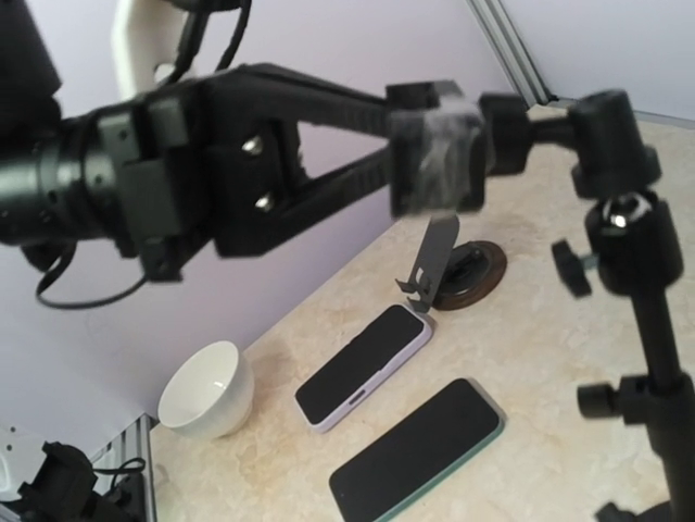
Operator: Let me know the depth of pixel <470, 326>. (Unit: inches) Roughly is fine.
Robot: approx. 20 inches
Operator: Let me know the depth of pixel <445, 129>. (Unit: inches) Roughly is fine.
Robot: approx. 5 inches
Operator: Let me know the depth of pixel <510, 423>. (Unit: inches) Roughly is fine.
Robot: approx. 16 inches
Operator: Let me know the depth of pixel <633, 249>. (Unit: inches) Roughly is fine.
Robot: approx. 6 inches
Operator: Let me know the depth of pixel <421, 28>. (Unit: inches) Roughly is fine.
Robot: approx. 28 inches
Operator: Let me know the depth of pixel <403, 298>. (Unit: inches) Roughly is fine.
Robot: approx. 24 inches
